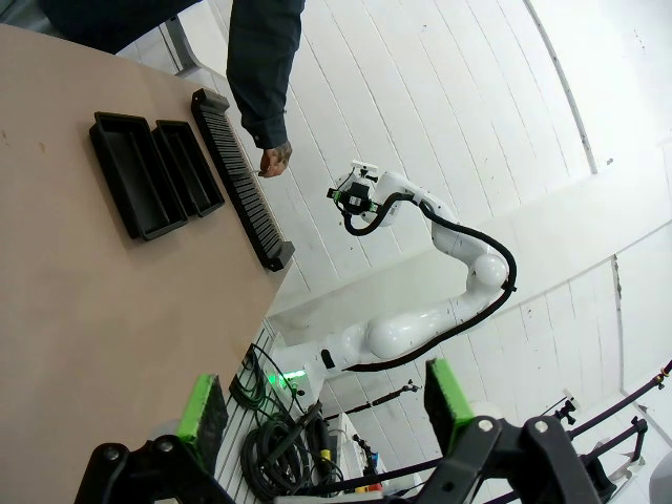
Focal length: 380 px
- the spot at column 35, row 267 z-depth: 280 mm
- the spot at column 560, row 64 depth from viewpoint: 1744 mm
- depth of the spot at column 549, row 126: 1862 mm
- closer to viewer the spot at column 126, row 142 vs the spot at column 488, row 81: the spot at column 126, row 142
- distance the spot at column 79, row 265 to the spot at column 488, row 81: 2123 mm
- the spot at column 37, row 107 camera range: 322 mm
